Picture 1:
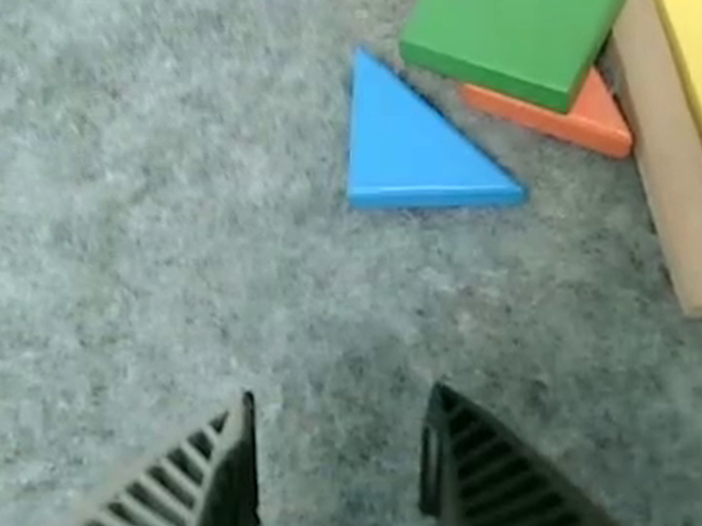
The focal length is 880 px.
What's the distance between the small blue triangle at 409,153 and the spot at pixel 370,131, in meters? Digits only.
0.009
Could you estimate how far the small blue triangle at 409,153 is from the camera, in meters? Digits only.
0.162
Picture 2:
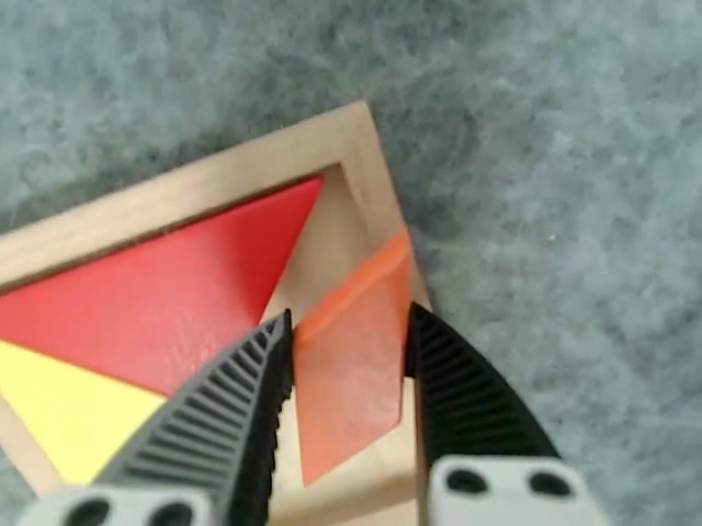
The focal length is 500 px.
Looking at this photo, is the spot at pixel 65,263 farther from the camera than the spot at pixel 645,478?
no
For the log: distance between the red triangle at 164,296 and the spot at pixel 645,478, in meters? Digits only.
0.139
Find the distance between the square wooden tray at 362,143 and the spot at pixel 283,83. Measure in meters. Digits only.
0.019
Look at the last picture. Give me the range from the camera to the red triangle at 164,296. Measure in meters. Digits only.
0.111
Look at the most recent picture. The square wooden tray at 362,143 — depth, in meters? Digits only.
0.095
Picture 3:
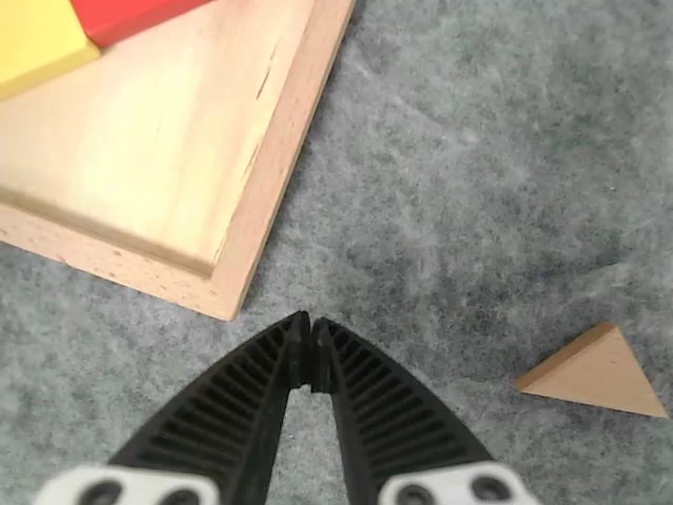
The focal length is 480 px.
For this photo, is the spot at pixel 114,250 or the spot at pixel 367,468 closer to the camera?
spot at pixel 367,468
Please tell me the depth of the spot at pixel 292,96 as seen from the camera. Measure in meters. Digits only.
0.131
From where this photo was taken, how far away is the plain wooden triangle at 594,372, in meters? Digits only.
0.139
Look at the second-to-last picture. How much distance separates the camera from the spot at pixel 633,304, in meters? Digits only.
0.115
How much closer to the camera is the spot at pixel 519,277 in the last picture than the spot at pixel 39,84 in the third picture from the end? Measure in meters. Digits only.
0.035
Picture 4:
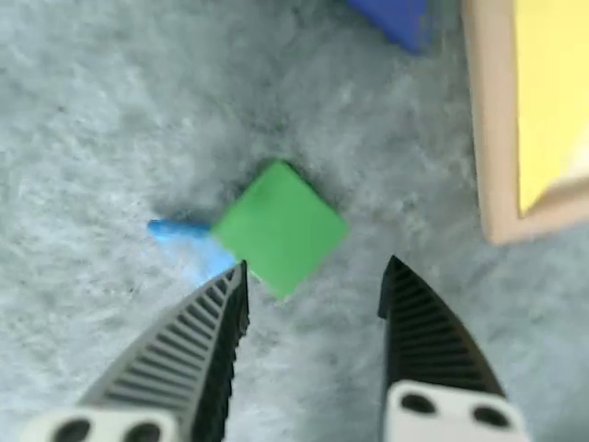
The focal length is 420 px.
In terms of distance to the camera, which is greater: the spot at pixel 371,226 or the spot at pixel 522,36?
spot at pixel 371,226
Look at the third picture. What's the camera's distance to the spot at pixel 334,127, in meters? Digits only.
0.141
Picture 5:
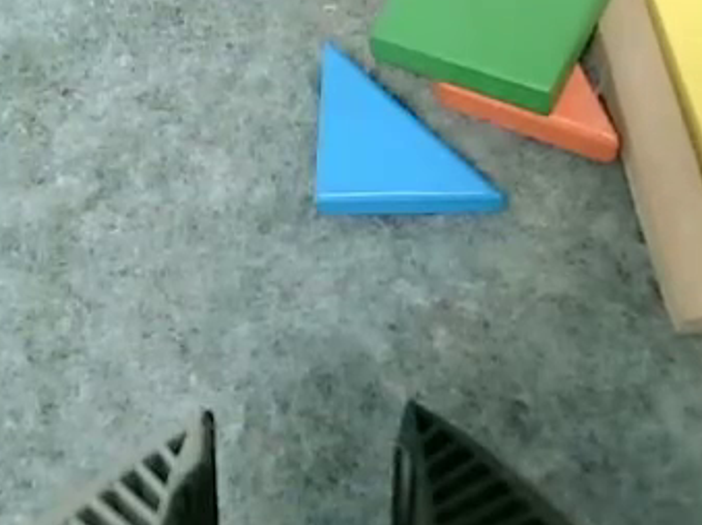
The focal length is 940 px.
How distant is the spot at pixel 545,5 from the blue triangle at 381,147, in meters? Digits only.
0.037
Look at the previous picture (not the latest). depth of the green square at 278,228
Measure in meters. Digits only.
0.150
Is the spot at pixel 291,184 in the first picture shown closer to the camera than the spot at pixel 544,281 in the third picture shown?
no
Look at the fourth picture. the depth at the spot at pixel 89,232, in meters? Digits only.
0.160
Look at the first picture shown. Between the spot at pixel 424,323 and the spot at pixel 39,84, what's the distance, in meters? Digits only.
0.094
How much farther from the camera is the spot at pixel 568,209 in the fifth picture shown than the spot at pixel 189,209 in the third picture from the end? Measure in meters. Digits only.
0.023
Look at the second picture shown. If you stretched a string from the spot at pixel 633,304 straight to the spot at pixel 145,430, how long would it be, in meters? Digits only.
0.107
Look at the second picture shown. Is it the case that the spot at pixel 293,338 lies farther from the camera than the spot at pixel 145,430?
yes
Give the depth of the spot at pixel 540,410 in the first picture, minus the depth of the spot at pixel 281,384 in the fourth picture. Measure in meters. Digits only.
-0.057
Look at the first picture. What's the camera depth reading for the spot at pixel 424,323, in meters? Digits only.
0.154
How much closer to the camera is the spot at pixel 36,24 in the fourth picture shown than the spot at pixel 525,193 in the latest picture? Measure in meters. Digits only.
0.047
